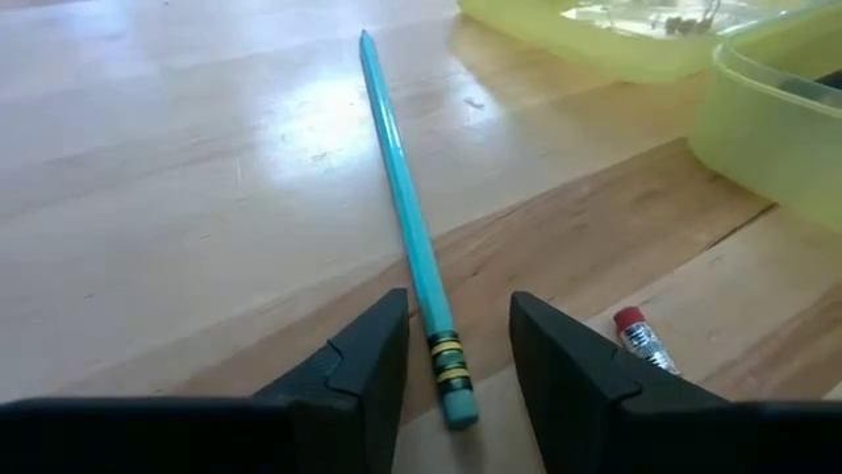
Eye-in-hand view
Question: Determine whether the gripper is lined up with the teal pencil located at (404, 216) to a tolerance of 1.5 inches. Yes or no?
Answer: yes

Question: How much more must the gripper move forward for its fingers to be level with the teal pencil located at (404, 216), in inches?
Answer: 1.3

